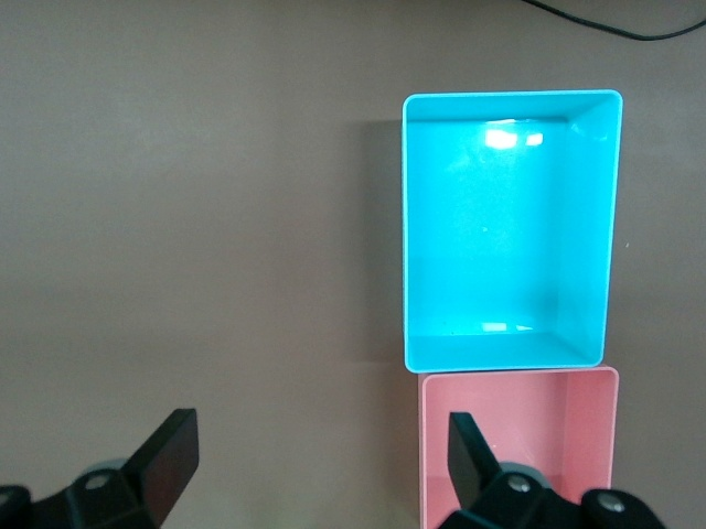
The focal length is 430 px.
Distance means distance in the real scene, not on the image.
What is the Euclidean distance between point (x=125, y=185) and point (x=511, y=58)?

Approximately 53.3 cm

What's the depth of point (x=143, y=292) in this frame?

Approximately 59.1 cm

From the camera, how far is point (x=125, y=185)?

Approximately 56.6 cm

What's the camera depth reading for point (x=279, y=203)?

Approximately 57.2 cm

distance camera point (x=432, y=214)

Approximately 57.7 cm

Need depth of point (x=178, y=278) from the camera.

Approximately 58.8 cm

Point (x=56, y=302) is how far from the camera?

Approximately 59.1 cm

